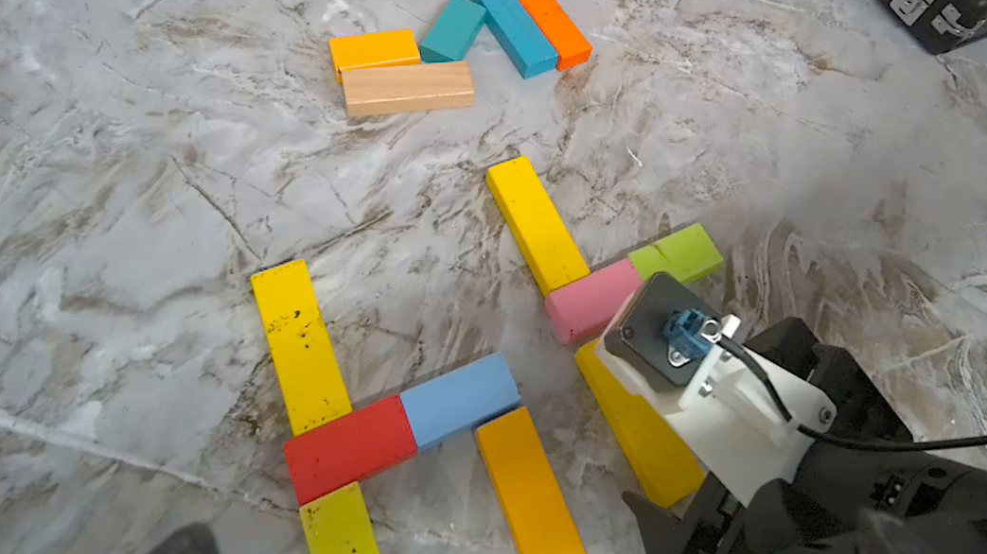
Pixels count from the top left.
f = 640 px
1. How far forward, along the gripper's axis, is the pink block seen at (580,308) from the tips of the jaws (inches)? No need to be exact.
That'd be 10 in.
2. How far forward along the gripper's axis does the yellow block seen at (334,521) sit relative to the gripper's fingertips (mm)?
I'd say 141 mm.
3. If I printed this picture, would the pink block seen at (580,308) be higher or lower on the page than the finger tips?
In the picture, the pink block seen at (580,308) appears higher than the finger tips.
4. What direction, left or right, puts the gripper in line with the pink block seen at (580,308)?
The pink block seen at (580,308)? right.
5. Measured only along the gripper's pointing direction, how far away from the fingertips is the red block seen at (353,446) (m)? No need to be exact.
Roughly 0.17 m.
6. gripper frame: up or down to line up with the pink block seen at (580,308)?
In the gripper's frame, the vertical direction toward the pink block seen at (580,308) is down.
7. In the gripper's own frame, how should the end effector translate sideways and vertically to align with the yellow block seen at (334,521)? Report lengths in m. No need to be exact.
The in-plane displacement from the gripper axis to the yellow block seen at (334,521) amounts to 0.09 m to the left and 0.18 m down.
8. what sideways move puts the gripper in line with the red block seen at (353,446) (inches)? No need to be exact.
4 in to the left, approximately.
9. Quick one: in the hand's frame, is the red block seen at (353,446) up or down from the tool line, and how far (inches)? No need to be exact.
The up/down offset of the red block seen at (353,446) from the tool axis, in the gripper frame, is 6 in down.
